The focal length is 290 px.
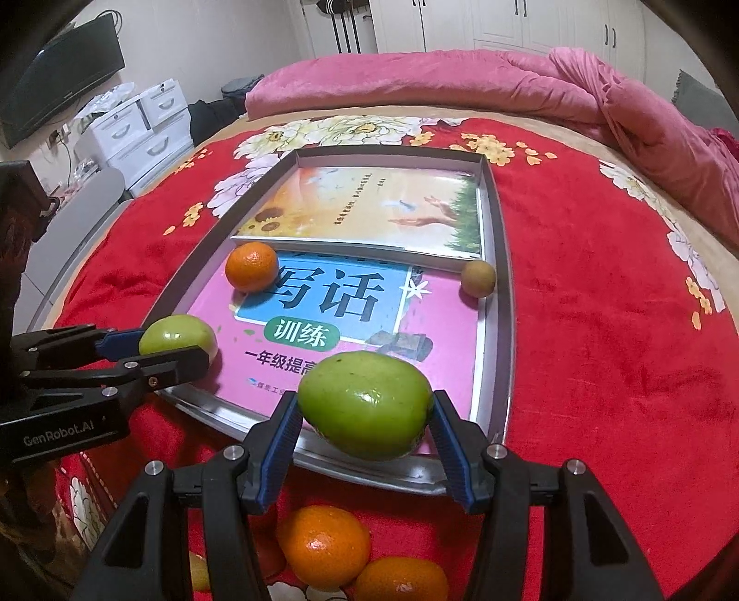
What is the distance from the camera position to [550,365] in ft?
0.45

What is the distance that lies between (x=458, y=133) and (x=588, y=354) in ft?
1.12

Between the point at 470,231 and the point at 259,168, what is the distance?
0.967 ft

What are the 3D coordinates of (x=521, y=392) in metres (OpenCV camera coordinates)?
(0.083, 0.037, 0.133)

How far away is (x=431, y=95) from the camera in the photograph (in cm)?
45.7

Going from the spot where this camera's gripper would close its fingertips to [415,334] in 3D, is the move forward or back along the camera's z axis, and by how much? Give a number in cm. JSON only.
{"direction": "forward", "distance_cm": 3.5}

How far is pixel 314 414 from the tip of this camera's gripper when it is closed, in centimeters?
3.6

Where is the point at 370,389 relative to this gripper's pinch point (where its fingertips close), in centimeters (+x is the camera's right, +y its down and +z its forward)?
(0.0, -1.4, -3.5)

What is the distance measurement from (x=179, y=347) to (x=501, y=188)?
0.998 feet

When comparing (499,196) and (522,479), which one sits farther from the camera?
(499,196)

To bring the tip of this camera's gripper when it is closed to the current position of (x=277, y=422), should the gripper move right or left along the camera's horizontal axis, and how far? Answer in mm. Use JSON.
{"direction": "left", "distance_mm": 32}

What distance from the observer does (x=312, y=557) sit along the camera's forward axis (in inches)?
3.32

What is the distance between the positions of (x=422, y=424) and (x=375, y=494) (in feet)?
0.18

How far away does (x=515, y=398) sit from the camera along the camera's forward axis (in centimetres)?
13.2

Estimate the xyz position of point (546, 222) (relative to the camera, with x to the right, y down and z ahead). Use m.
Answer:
(0.160, -0.090, 0.203)

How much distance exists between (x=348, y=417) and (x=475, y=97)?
66.9 centimetres

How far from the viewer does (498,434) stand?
0.335 ft

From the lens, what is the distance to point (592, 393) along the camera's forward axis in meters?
0.12

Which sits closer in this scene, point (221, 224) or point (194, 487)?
point (194, 487)

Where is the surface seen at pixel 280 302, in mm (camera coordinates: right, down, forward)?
(-60, -15, 191)

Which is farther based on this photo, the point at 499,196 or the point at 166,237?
the point at 166,237

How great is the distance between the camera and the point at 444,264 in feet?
0.60

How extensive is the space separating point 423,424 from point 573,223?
236mm

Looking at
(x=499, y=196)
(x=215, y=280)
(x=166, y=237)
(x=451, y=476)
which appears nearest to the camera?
(x=451, y=476)

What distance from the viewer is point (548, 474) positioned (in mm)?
63

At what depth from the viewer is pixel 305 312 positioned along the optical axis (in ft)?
0.60

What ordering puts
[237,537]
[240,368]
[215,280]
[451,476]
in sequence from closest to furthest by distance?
[237,537] < [451,476] < [240,368] < [215,280]
